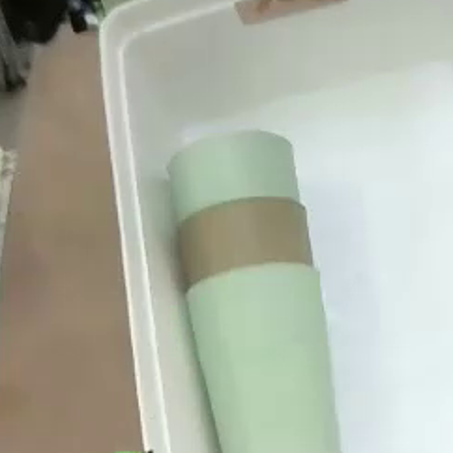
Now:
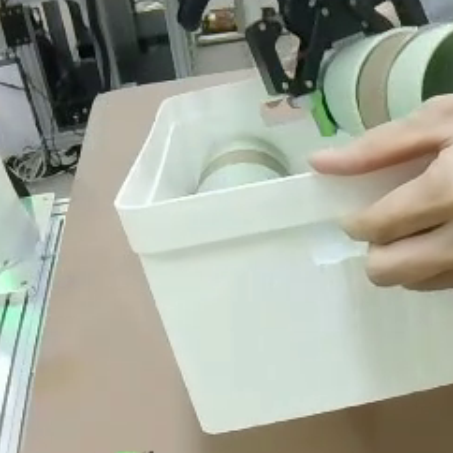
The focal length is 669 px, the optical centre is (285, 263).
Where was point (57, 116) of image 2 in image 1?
[11, 29]
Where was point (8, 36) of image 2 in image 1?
out of view
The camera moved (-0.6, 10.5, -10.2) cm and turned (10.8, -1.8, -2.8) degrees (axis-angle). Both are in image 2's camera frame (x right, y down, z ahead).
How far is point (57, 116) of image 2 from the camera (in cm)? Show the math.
Same point in image 1: (11, 29)
Lens distortion: too large to triangulate
Depth ≈ 253.1 cm
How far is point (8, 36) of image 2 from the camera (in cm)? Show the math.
Same point in image 1: out of view, so can't triangulate
Depth ≈ 228.7 cm
